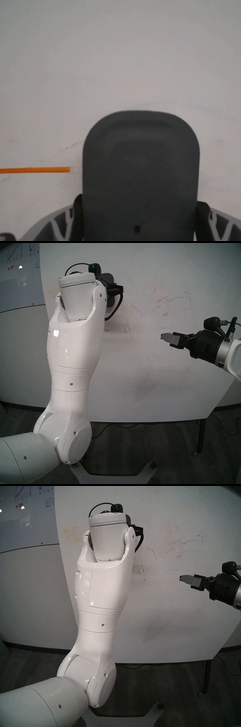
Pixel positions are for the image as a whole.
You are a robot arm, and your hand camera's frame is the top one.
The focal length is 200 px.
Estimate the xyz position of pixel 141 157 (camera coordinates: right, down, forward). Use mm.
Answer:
(9, 17, 92)

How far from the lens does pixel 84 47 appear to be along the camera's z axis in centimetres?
11.3

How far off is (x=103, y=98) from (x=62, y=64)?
0.028 m

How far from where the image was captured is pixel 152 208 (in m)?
0.092

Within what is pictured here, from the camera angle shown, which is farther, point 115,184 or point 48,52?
point 48,52

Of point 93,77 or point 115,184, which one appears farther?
point 93,77

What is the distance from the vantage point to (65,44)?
112mm

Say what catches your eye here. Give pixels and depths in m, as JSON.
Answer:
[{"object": "thin orange stroke", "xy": [19, 170], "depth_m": 0.111}, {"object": "dark grey eraser", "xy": [140, 213], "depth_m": 0.092}]

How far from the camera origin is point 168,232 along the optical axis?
0.304ft

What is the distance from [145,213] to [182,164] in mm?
30

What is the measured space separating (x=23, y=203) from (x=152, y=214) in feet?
0.246

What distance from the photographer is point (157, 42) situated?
0.115m

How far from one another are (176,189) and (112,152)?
3.7cm

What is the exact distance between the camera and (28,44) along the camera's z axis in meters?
0.112

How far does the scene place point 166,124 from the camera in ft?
0.311

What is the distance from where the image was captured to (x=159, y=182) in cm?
9.2

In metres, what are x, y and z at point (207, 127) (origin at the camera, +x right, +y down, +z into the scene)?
(0.052, 0.003, 0.116)
